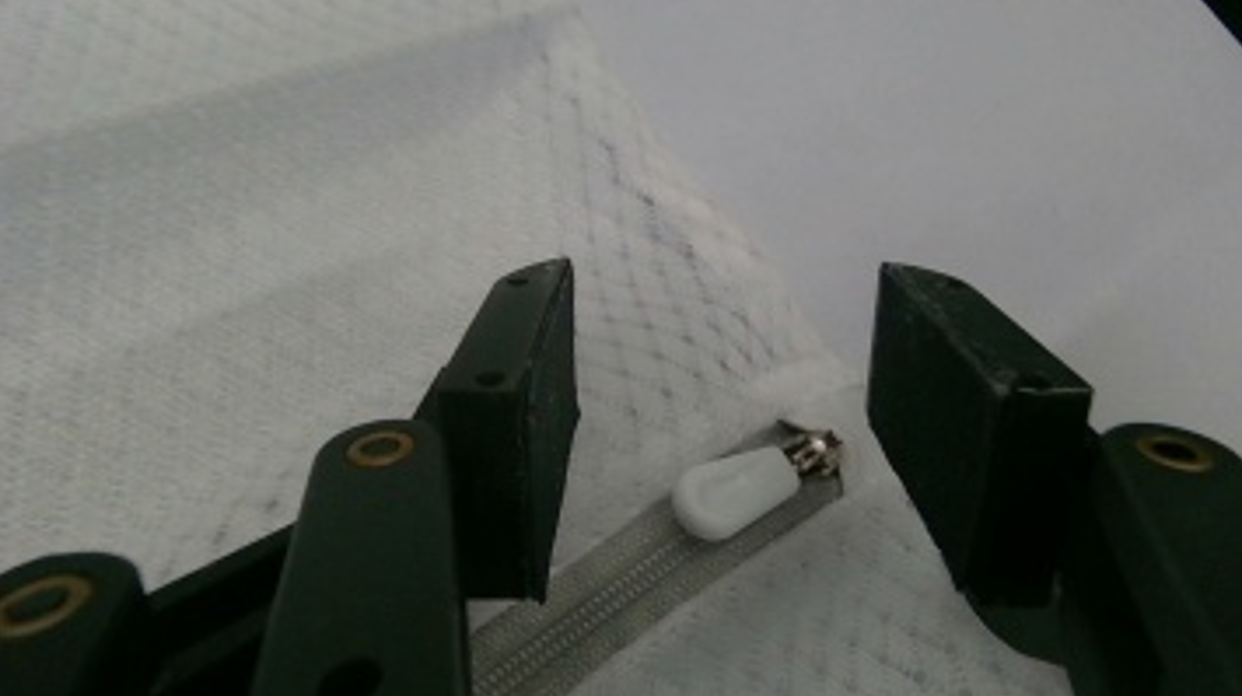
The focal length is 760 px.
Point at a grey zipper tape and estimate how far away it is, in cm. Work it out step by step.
Position in the image: (544, 645)
Endpoints: (611, 541), (665, 614)
Size in the image = √((665 − 611)² + (614 − 541)²) = 91 px
True size ≈ 1.3 cm
Distance from the camera = focal length × true size / size in the image = 760 × 1.3 / 91 = 10.9 cm
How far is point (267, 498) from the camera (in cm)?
10.2
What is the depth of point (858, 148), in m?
0.19
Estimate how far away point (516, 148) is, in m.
0.15
